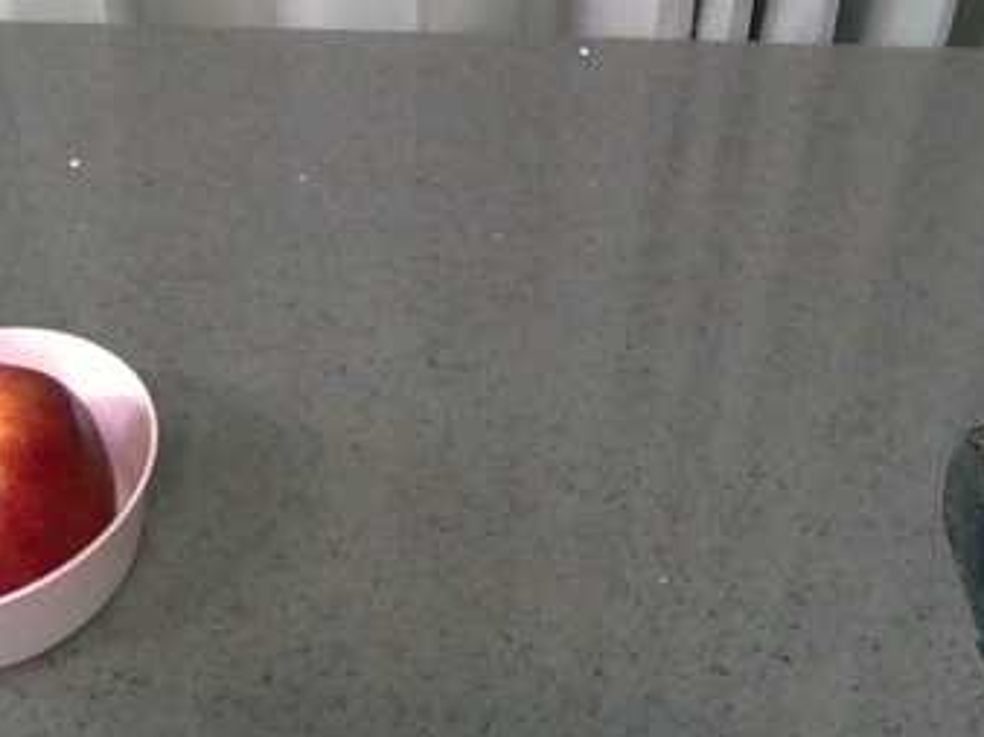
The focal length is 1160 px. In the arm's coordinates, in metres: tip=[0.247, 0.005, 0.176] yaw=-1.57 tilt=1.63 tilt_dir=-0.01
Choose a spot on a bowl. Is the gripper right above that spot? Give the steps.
Bowl: pixel (36, 616)
Going straight down, the gripper lands: below the picture
Error right in the picture: about -0.113 m
Error up in the picture: about 0.170 m
Picture right, in the arm's axes = (cos(yaw), sin(yaw)) = (cos(-1.57), sin(-1.57)) = (0.001, -1.000)
Picture up, in the arm's axes = (-sin(yaw), cos(yaw)) = (1.000, 0.001)
Move = error right * picture right + error up * picture up = -0.113 * (0.001, -1.000) + 0.170 * (1.000, 0.001) = (0.170, 0.113) m
Target = tip + move = (0.247, 0.005) + (0.170, 0.113) = (0.417, 0.118) m
Distance to move = sqrt(0.170^2 + 0.113^2) = 0.204 m
Lined up (within 0.02 m)? 0.204 >= 0.02, so no
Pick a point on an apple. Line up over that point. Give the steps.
Apple: pixel (50, 470)
Going straight down, the gripper lands: below the picture
Error right in the picture: about -0.108 m
Error up in the picture: about 0.193 m
Picture right, in the arm's axes = (cos(yaw), sin(yaw)) = (cos(-1.57), sin(-1.57)) = (0.001, -1.000)
Picture up, in the arm's axes = (-sin(yaw), cos(yaw)) = (1.000, 0.001)
Move = error right * picture right + error up * picture up = -0.108 * (0.001, -1.000) + 0.193 * (1.000, 0.001) = (0.193, 0.108) m
Target = tip + move = (0.247, 0.005) + (0.193, 0.108) = (0.440, 0.113) m
Distance to move = sqrt(0.193^2 + 0.108^2) = 0.221 m
Lined up before the move (within 0.02 m)? 0.221 >= 0.02, so no
